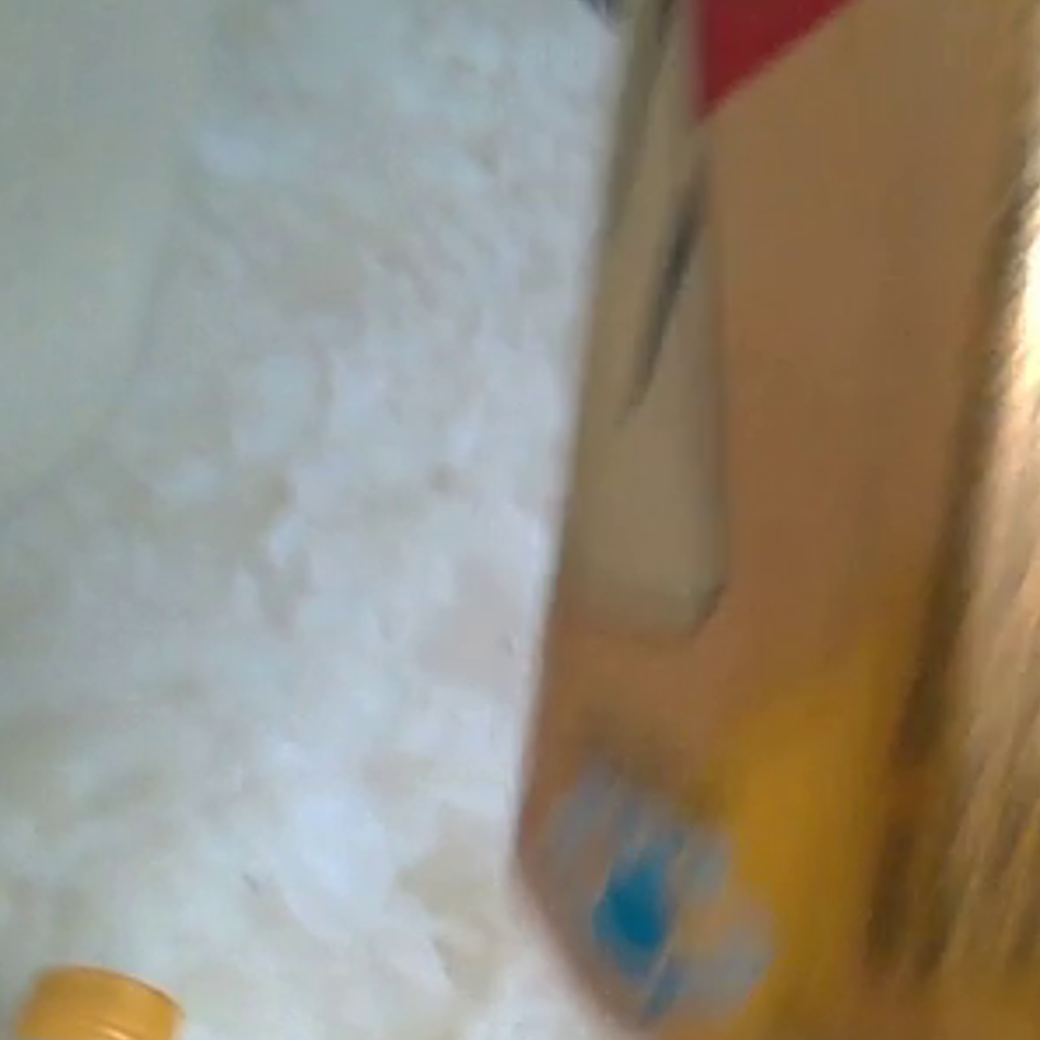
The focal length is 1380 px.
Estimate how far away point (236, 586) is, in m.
0.369
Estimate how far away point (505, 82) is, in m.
0.516
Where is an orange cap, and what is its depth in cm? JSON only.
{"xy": [89, 1010], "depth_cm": 26.2}
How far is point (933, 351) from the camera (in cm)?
6.8
